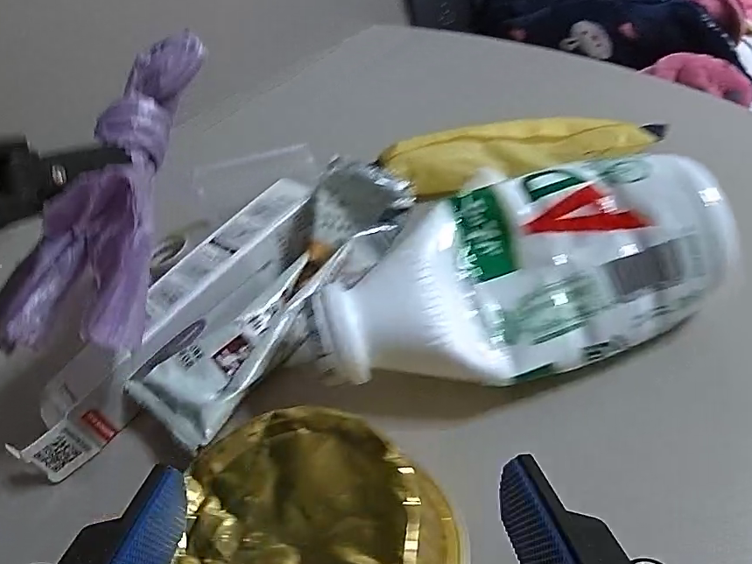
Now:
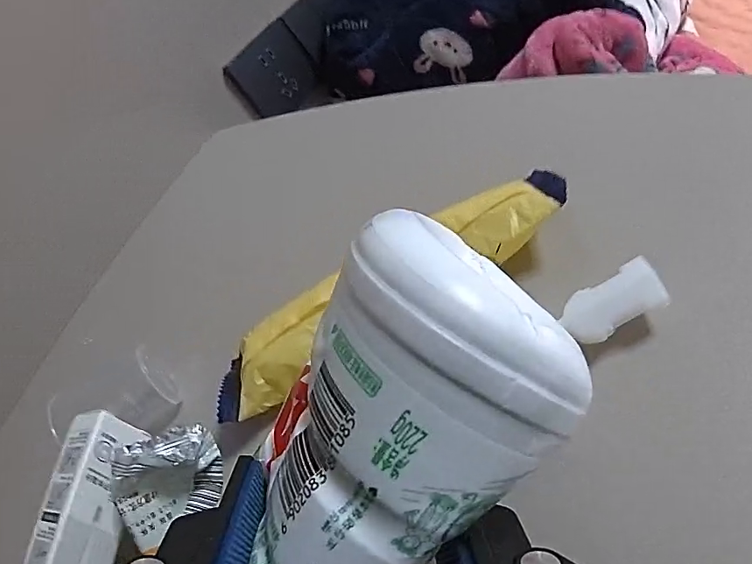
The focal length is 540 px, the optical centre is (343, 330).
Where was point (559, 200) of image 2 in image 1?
[658, 137]
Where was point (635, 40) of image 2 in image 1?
[743, 96]
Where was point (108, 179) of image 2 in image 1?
[277, 19]
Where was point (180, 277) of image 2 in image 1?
[323, 107]
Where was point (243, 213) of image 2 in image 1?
[394, 82]
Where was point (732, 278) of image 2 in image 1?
out of view
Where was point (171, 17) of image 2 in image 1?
out of view
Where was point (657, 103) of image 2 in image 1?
[742, 124]
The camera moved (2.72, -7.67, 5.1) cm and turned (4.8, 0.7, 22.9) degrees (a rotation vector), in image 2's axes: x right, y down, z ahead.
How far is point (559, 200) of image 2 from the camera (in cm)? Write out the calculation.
In image 1: (658, 137)
Lens distortion: too large to triangulate
Estimated depth ≈ 16.7 cm
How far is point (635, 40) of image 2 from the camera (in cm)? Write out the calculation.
In image 1: (743, 96)
Lens distortion: too large to triangulate
Estimated depth ≈ 29.8 cm
